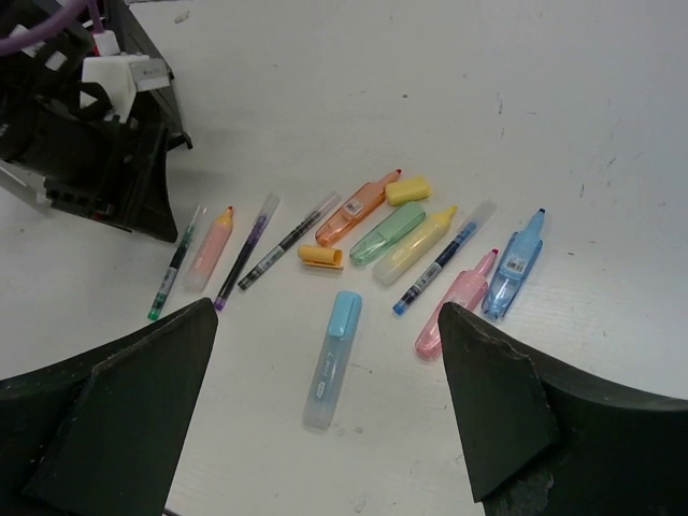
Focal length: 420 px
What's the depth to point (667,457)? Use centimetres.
Approximately 5.1 cm.
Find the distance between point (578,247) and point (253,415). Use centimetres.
Approximately 31.9 cm.
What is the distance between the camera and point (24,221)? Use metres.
Approximately 0.566 m.
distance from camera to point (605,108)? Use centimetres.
Approximately 42.5 cm.
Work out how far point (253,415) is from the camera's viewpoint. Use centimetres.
Approximately 36.6 cm.
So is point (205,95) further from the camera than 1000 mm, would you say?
No.
